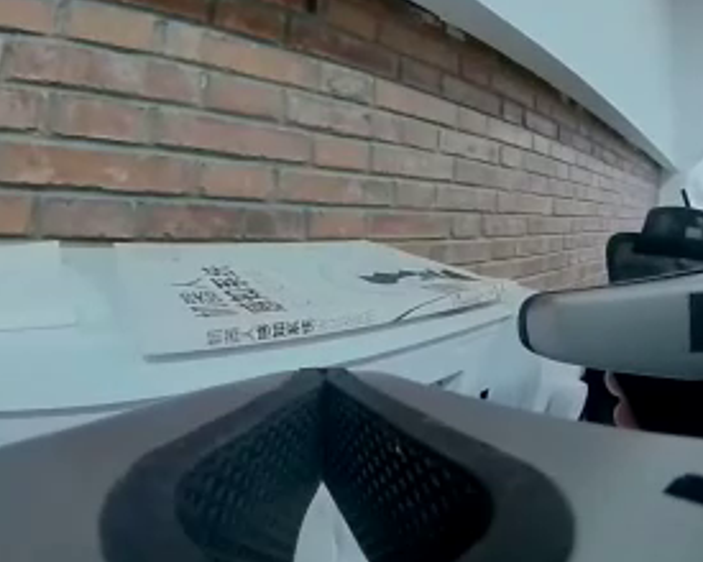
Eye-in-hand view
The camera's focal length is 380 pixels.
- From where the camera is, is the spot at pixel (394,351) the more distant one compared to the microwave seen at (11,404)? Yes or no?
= yes
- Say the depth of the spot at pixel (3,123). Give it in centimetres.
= 30.3
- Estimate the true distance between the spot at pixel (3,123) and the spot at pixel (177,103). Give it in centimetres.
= 20.9
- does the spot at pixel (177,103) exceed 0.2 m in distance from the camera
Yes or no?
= yes
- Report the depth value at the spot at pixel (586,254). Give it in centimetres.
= 146.1
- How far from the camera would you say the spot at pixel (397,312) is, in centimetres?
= 21.8
